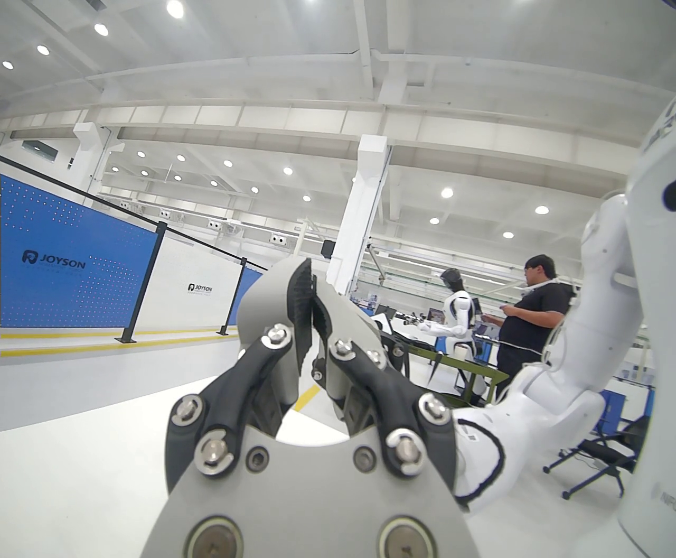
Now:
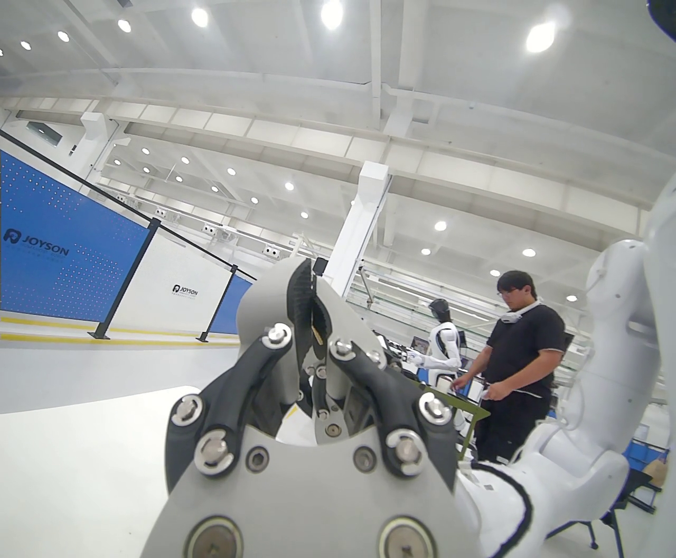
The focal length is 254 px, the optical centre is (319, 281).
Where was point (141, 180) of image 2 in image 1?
[141, 184]
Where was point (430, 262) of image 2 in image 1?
[440, 231]
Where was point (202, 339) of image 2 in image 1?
[222, 333]
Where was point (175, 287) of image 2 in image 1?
[190, 286]
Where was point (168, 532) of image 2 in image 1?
on the gripper
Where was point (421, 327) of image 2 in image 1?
[436, 298]
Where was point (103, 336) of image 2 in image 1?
[130, 340]
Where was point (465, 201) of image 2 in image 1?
[470, 163]
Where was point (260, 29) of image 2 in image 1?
[237, 12]
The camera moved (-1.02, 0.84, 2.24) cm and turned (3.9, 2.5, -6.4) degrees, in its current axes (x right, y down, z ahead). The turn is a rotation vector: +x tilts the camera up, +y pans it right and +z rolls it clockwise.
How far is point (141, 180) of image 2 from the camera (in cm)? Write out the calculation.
Match in image 1: (141, 184)
Lens distortion: too large to triangulate
Depth by eye ~ 766.1 cm
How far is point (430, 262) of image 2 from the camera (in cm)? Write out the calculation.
Match in image 1: (440, 231)
Lens distortion: small
Without the rotation = (440, 231) rotated by (-3.9, -2.5, 6.4) degrees = (429, 262)
Parallax in x = 429 - 430 = -1 px, too small to triangulate
Depth by eye ~ 704.2 cm
